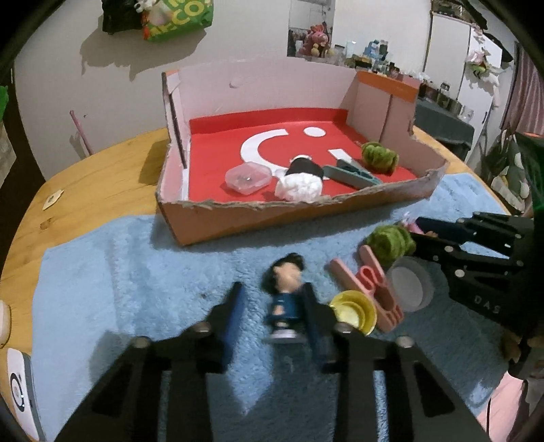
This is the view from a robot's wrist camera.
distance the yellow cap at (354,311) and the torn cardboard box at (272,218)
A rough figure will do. I get 7 cm.
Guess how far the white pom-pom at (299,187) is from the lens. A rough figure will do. That's 15 cm.
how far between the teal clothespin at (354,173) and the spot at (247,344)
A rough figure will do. About 16 cm, straight-line.
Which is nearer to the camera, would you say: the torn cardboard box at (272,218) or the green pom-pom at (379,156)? It's the torn cardboard box.
